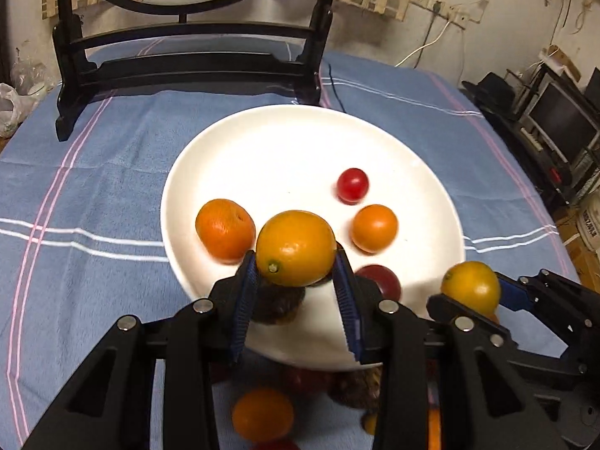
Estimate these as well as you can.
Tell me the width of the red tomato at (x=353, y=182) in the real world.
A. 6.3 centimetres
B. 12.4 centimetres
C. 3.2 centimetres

C

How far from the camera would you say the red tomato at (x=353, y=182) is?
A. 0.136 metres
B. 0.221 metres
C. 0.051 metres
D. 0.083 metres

B

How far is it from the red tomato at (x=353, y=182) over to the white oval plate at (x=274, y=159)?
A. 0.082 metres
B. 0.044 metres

A

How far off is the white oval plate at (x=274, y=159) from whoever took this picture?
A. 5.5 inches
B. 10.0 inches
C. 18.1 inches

B

